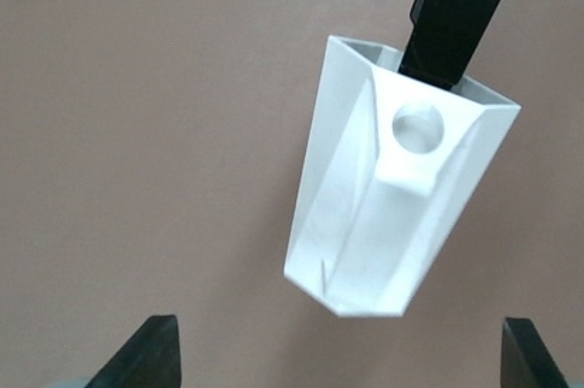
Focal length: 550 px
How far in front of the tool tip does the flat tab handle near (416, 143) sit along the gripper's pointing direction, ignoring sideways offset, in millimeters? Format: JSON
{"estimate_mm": 125}

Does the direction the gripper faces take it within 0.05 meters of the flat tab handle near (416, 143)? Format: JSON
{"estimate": false}

